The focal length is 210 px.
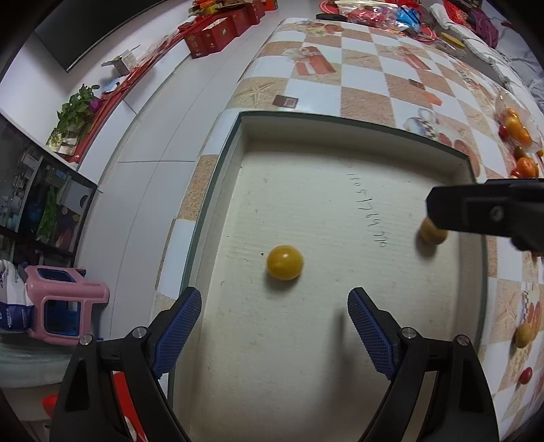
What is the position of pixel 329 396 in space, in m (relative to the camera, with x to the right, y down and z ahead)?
(0.040, 0.117, 0.112)

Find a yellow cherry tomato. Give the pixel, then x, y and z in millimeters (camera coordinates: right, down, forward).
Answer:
[284, 261], at (6, 18, 127)

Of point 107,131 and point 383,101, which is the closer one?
point 383,101

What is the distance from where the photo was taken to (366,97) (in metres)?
0.190

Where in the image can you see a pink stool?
(64, 304)

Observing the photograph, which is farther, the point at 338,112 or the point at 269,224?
the point at 338,112

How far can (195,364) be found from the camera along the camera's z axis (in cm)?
13.0

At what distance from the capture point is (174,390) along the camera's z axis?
0.329 feet

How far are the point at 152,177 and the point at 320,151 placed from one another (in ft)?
3.396

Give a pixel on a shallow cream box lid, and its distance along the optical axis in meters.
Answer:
(340,159), 0.162 meters

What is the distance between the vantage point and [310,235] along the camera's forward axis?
148 mm

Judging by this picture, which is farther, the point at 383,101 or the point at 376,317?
the point at 383,101

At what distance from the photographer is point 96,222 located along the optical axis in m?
0.925

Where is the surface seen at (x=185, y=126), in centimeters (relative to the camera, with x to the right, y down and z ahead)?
(-50.4, -59.9, 100.4)

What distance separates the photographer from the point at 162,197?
882mm

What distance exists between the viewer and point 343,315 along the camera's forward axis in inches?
5.06

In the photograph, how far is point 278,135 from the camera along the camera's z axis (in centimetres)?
16.9

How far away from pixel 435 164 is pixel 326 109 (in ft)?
0.403

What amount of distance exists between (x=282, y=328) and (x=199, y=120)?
3.871 feet

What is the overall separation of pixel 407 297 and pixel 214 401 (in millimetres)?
167
